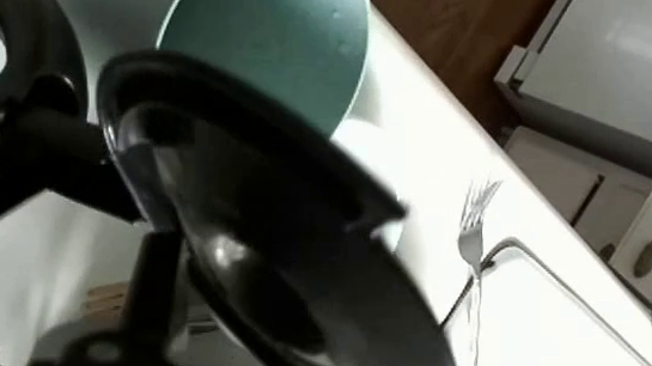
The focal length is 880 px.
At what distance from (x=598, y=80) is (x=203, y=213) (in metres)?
2.02

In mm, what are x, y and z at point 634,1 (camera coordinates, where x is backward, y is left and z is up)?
(-2117, -721, 428)

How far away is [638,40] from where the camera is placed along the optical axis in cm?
206.9

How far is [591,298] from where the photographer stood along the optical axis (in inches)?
32.35

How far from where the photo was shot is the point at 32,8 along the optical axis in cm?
24.4

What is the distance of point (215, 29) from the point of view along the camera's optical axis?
328 mm

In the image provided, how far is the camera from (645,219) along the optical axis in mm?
1816

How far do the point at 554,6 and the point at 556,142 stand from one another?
346 mm

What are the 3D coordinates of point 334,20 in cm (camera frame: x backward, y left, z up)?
(-30.2, -0.3, 5.6)

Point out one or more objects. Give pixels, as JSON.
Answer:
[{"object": "lid", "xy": [312, 287]}]

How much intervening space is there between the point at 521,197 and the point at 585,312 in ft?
0.65

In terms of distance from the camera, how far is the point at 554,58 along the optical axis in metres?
2.15

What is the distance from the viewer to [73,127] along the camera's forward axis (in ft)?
0.69

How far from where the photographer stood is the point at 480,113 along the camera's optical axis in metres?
2.17

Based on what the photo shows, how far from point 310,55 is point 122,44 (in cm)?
7.7
